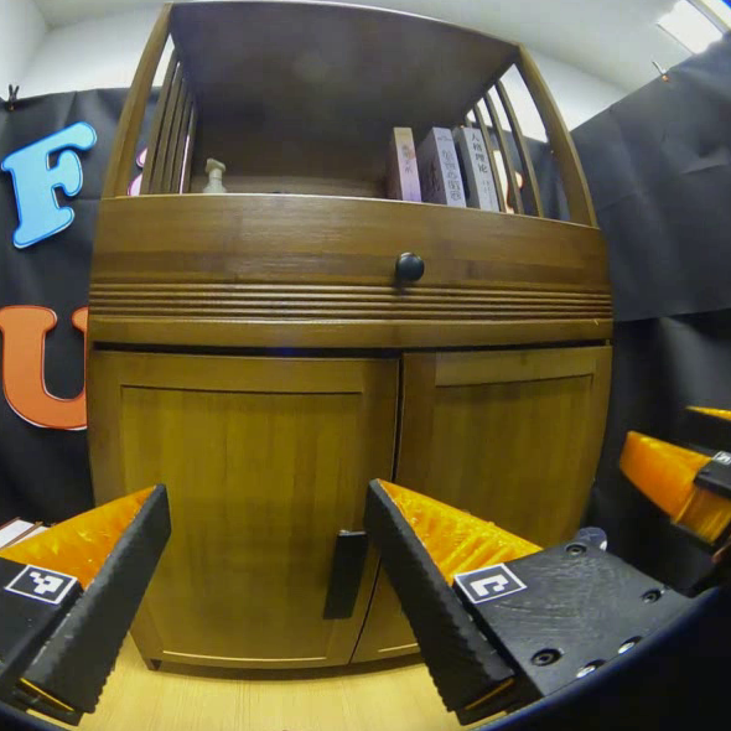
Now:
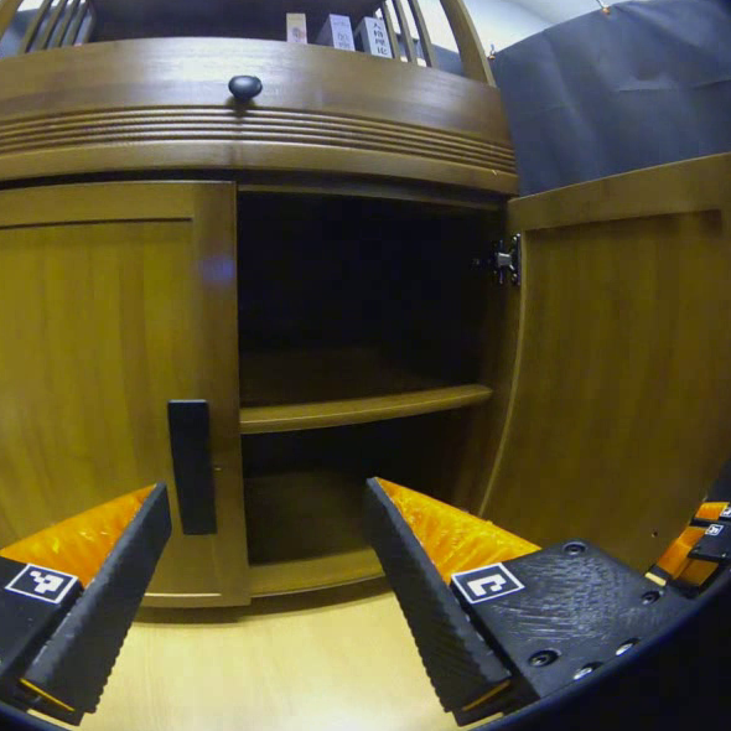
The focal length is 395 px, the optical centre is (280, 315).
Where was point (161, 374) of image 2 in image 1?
[324, 517]
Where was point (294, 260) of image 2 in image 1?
hidden
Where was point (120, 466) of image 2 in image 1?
[274, 576]
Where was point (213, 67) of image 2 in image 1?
[372, 239]
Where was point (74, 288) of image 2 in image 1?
[256, 446]
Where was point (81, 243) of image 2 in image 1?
[264, 410]
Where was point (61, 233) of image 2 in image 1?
[244, 400]
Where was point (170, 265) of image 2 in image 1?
[343, 430]
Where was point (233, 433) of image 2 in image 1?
hidden
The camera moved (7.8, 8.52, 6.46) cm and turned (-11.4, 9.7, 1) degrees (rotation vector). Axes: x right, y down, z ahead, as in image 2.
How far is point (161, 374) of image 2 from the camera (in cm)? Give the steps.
Same point in image 1: (324, 517)
Lens distortion: too large to triangulate
Estimated depth ≈ 29.0 cm
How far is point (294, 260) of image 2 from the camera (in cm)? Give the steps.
Same point in image 1: hidden, so can't triangulate
Estimated depth ≈ 59.7 cm
